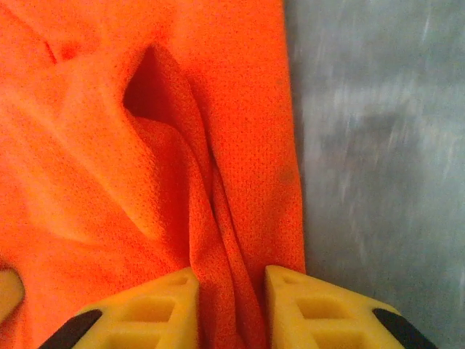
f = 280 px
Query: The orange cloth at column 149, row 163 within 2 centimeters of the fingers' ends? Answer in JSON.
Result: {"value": false}
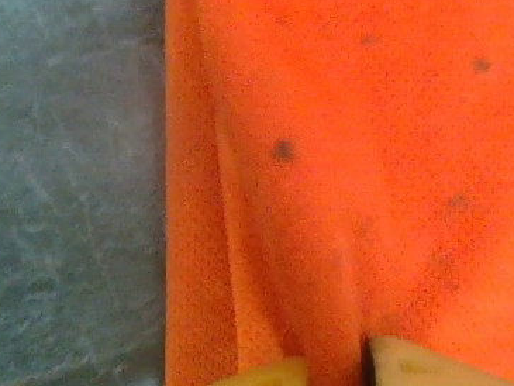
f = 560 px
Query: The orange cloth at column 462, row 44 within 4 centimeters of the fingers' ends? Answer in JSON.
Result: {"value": false}
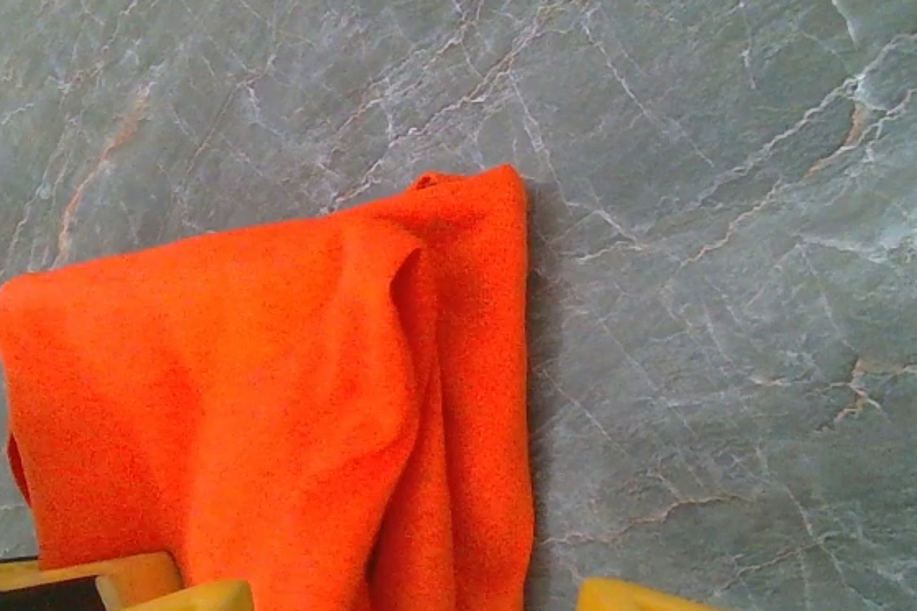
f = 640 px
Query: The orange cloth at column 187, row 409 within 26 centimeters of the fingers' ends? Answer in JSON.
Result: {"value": true}
